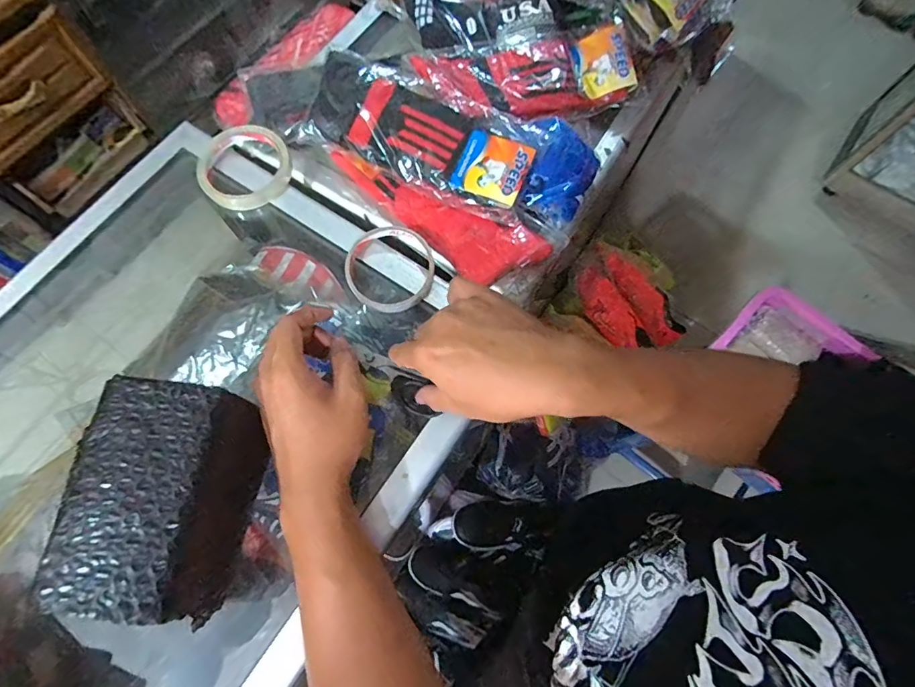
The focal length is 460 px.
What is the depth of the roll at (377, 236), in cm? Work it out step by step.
Opposite edges: (344, 270), (435, 270)
Actual size ≈ 8.7 cm
Size in the image = 435 − 344 = 91 px
Depth = focal length × actual size / size in the image = 460 × 8.7 / 91 = 44.0 cm
